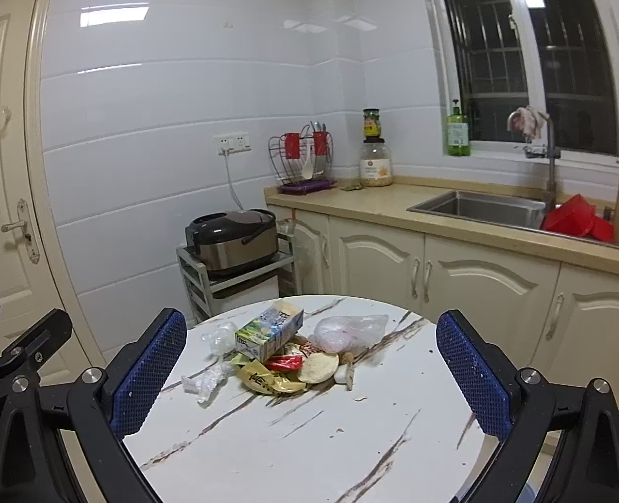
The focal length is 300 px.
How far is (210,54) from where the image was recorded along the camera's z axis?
110.5cm

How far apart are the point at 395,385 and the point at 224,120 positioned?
126.4 cm

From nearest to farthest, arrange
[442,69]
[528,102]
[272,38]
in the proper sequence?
[528,102]
[442,69]
[272,38]

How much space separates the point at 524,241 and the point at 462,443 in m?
0.551

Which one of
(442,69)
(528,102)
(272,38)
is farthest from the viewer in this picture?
(272,38)

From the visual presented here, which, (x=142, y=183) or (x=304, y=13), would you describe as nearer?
(x=142, y=183)

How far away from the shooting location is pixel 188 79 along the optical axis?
1.080 m

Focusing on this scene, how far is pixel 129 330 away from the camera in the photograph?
1.160m

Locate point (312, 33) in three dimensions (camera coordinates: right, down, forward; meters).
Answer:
(0.017, -1.219, 1.358)

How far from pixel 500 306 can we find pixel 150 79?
5.004ft

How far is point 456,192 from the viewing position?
1.186 m

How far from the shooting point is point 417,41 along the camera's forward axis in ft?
3.676

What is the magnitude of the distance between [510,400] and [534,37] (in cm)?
148.5

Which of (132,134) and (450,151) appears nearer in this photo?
(132,134)

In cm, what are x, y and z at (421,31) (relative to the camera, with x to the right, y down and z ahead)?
(54.7, -105.0, 108.3)

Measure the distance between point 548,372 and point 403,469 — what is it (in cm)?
71.5

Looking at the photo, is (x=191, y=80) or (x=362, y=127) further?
(x=362, y=127)

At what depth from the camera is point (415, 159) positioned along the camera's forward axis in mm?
1382

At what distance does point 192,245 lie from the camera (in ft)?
3.591

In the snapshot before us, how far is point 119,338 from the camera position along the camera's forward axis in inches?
44.48

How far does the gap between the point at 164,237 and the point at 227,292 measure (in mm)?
373

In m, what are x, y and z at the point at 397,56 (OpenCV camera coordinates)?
(0.448, -0.975, 1.236)

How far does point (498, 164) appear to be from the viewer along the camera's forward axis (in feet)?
3.550
